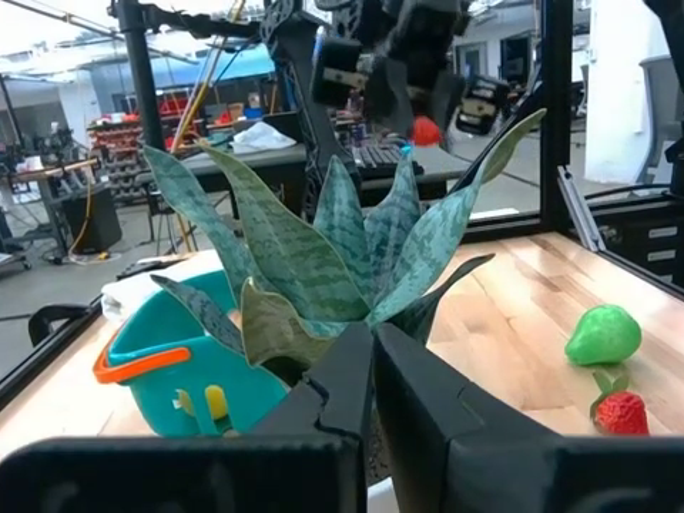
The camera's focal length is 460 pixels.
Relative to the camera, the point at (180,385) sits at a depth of 36 centimeters.
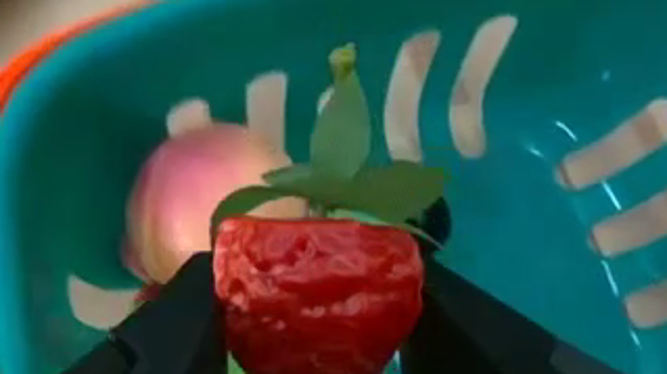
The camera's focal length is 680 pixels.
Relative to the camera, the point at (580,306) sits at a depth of 26 centimeters.
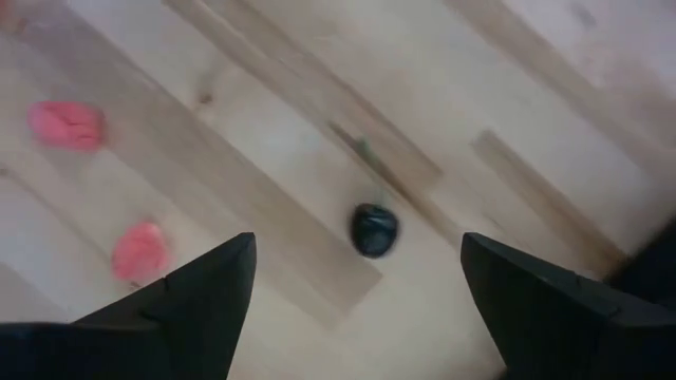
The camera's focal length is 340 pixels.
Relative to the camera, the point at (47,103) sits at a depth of 15 centimeters.
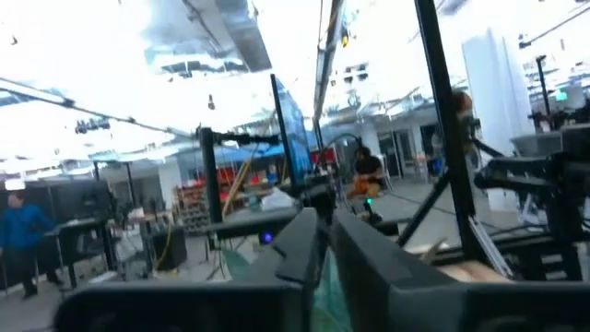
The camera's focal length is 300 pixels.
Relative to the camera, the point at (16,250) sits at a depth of 349 centimeters.
